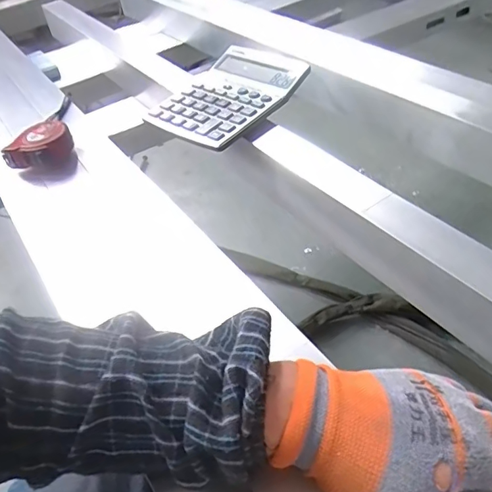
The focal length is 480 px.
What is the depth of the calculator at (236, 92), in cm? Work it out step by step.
Edges: (144, 120), (309, 66)
Real span ~ 23.8 cm
Span in the image = sqrt((309 - 144)**2 + (120 - 66)**2) = 174 px
Depth = focal length * real span / span in the image = 480 * 23.8 / 174 = 65.7 cm
